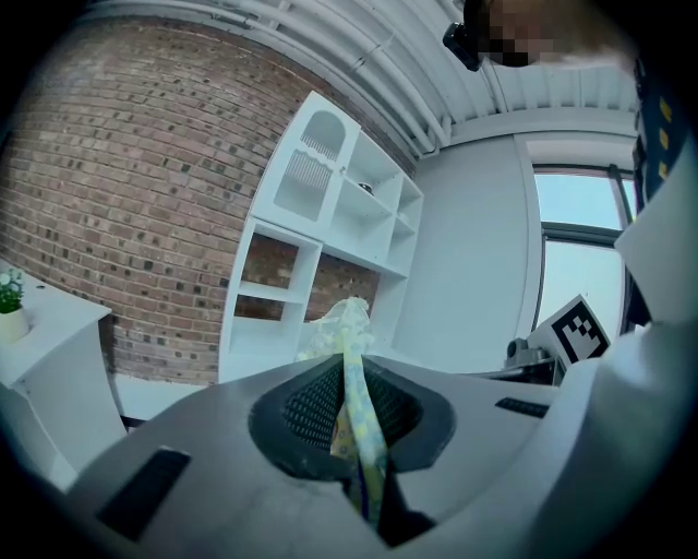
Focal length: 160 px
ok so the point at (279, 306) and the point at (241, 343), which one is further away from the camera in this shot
The point at (279, 306).
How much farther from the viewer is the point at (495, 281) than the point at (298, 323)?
23.7 centimeters.
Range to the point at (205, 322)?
64.9 centimeters.
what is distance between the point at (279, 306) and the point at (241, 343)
33.4 centimeters.
